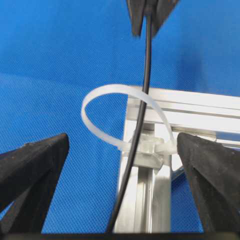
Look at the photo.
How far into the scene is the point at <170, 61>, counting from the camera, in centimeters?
Estimated at 27.3 cm.
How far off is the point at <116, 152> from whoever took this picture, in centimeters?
I'd estimate 22.1 cm.
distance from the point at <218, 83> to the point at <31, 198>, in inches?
Close to 7.5 in.
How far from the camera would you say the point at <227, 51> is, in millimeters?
It's roughly 283 mm from the lens.
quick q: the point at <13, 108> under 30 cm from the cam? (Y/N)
Y
